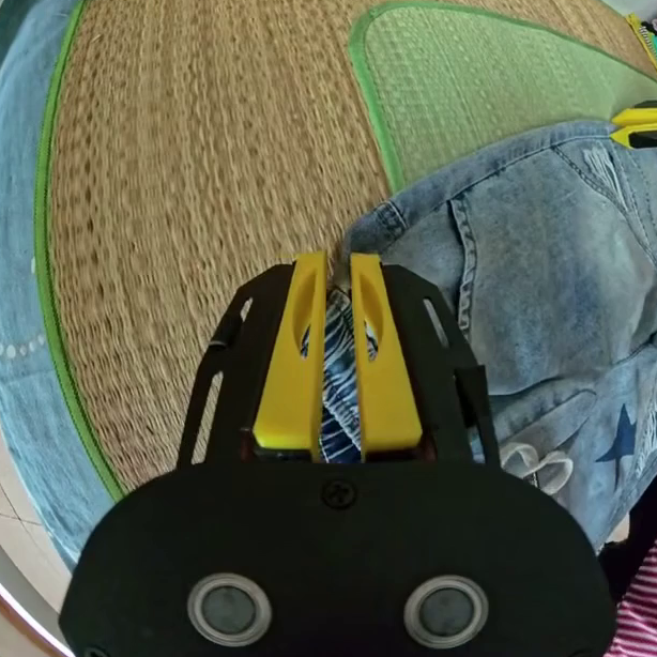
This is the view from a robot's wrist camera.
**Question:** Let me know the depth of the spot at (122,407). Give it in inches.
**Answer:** 6.6 in.

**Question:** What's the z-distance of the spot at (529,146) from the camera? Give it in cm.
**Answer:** 19.4 cm.

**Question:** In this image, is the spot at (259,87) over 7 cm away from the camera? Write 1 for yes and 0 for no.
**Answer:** 1

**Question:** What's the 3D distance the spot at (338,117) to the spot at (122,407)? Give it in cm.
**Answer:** 24.3 cm.

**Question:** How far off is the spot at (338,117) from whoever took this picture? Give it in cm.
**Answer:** 17.3 cm.

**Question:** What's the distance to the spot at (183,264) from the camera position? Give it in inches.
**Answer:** 6.6 in.

